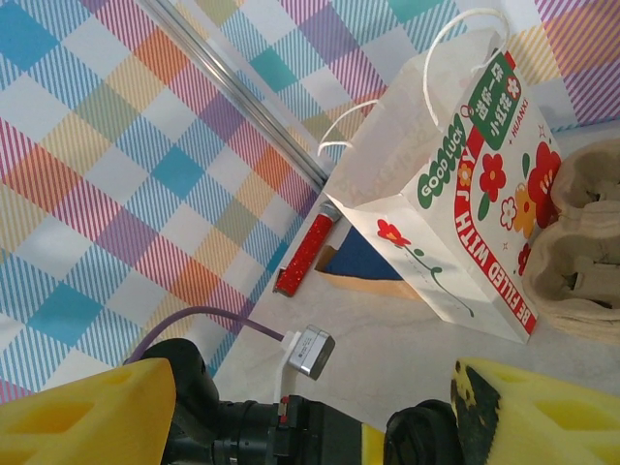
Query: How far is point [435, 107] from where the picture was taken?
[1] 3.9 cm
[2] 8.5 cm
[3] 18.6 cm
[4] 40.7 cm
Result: [4] 40.7 cm
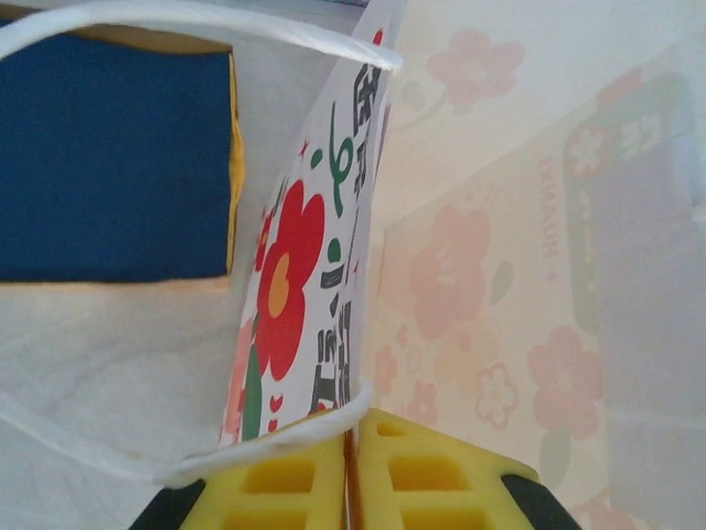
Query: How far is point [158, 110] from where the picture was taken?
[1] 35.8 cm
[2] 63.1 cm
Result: [1] 35.8 cm
